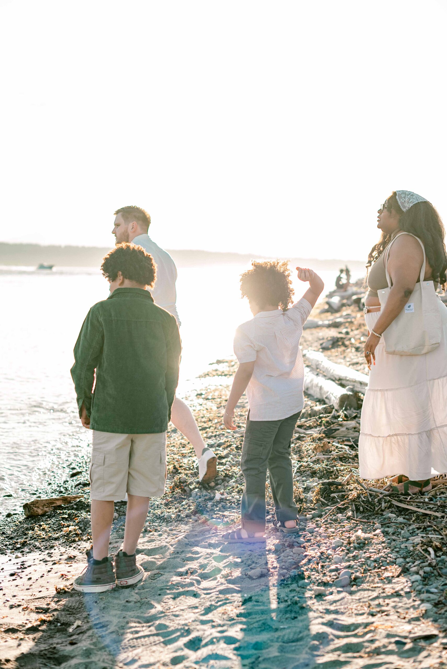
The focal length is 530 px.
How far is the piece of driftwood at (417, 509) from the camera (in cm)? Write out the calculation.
Edges: (391, 501), (444, 516)
Actual size ~ 37.7 cm
Size in the image = sqrt((444 - 391)**2 + (516 - 501)**2) = 55 px
Distance from the camera = focal length * actual size / size in the image = 530 * 37.7 / 55 = 363.3 cm
